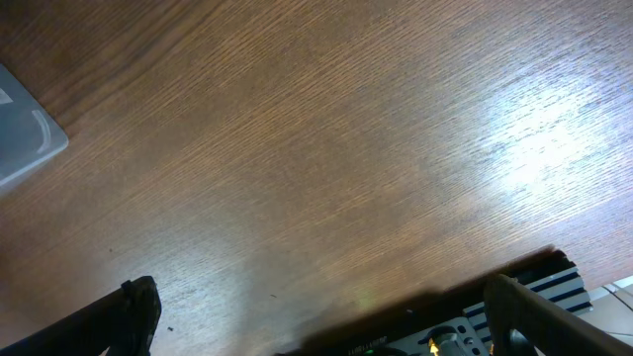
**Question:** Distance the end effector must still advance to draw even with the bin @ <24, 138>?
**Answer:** 13.5 centimetres

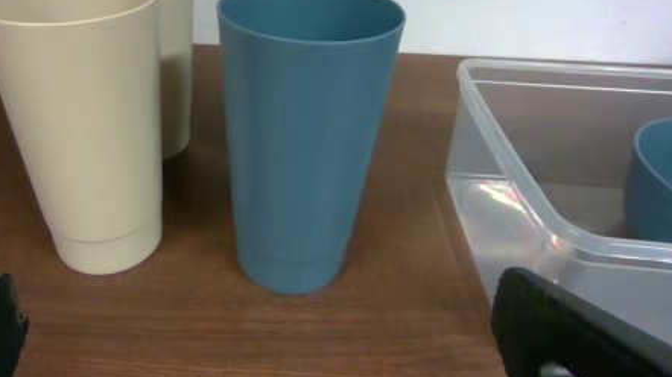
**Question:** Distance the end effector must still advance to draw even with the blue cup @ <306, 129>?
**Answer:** 13.1 centimetres

